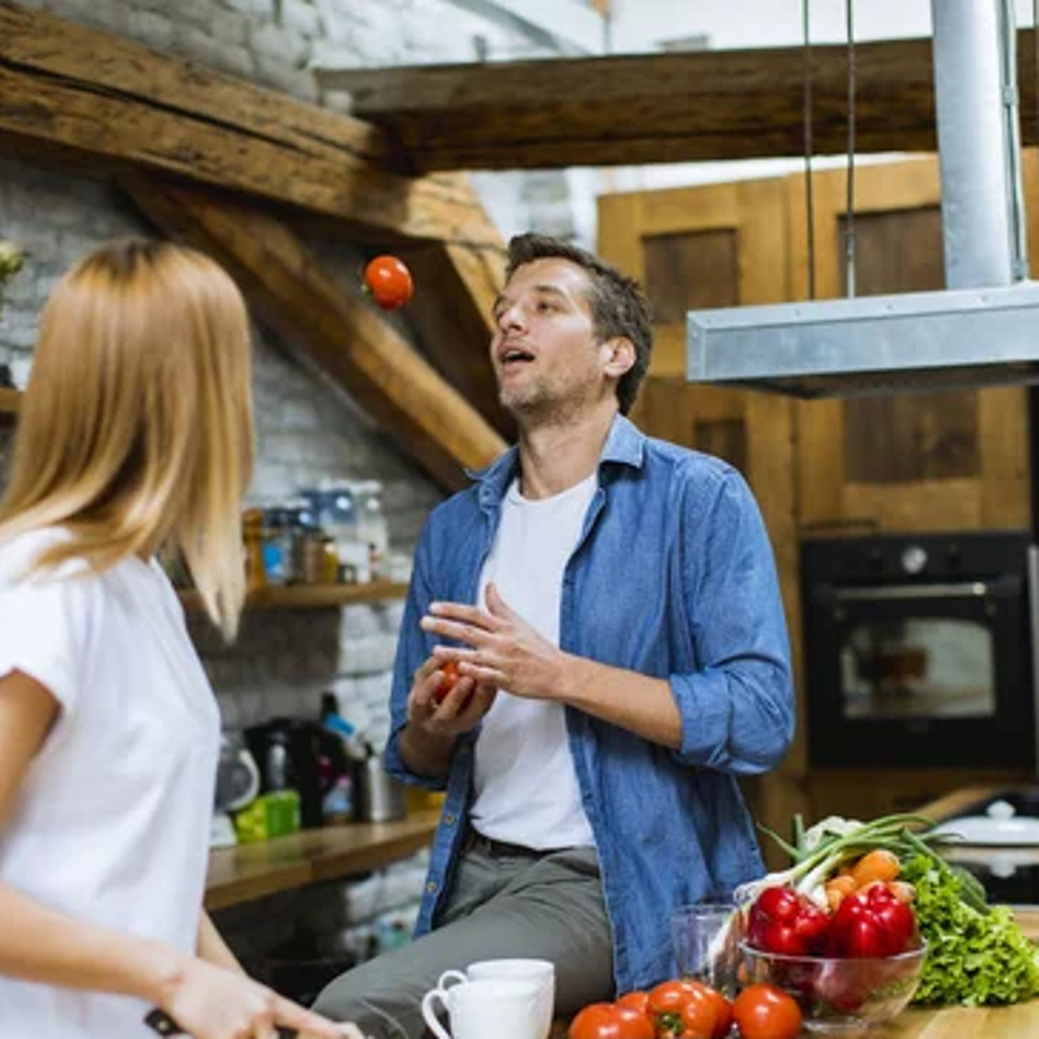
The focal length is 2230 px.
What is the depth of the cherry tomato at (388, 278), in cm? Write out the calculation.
Edges: (389, 254), (389, 310)
True size: about 10.7 cm
Apparent size = 310 - 254 = 56 px
Depth = focal length * true size / apparent size = 2230 * 10.7 / 56 = 426.1 cm
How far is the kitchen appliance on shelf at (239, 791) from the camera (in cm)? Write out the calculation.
Edges: (235, 739), (226, 846)
True size: about 29.5 cm
Apparent size = sqrt((235 - 226)^2 + (846 - 739)^2) = 107 px
Depth = focal length * true size / apparent size = 2230 * 29.5 / 107 = 614.8 cm
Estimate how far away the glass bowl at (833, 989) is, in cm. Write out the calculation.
Edges: (741, 978), (921, 979)
True size: about 23.2 cm
Apparent size = sqrt((921 - 741)^2 + (979 - 978)^2) = 180 px
Depth = focal length * true size / apparent size = 2230 * 23.2 / 180 = 287.4 cm
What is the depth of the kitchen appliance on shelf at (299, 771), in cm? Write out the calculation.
Edges: (303, 719), (303, 828)
True size: about 31.3 cm
Apparent size = 828 - 719 = 109 px
Depth = focal length * true size / apparent size = 2230 * 31.3 / 109 = 640.4 cm
